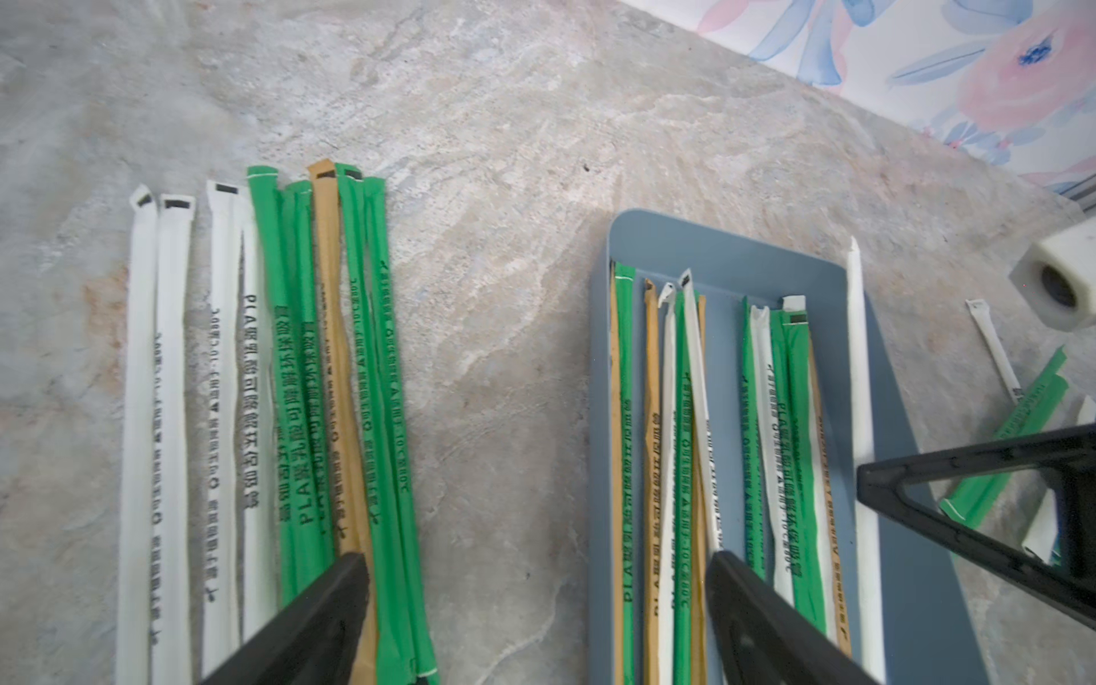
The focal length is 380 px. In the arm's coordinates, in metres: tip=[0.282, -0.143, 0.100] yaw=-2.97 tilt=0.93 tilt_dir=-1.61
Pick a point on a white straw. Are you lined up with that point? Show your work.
White straw: at (857, 355)
Where the gripper would land, going straight down: (487, 552)
Error right in the picture ≈ 0.168 m
Error up in the picture ≈ 0.080 m
Picture right, in the arm's axes = (cos(yaw), sin(yaw)) = (cos(-2.97), sin(-2.97)) = (-0.985, -0.171)
Picture up, in the arm's axes = (-sin(yaw), cos(yaw)) = (0.171, -0.985)
Move = error right * picture right + error up * picture up = 0.168 * (-0.985, -0.171) + 0.080 * (0.171, -0.985) = (-0.152, -0.108) m
Target = tip + move = (0.282, -0.143) + (-0.152, -0.108) = (0.130, -0.251) m
Length of the move = sqrt((-0.152)^2 + (-0.108)^2) = 0.186 m
Lined up (within 0.02 m)? 0.186 >= 0.02, so no
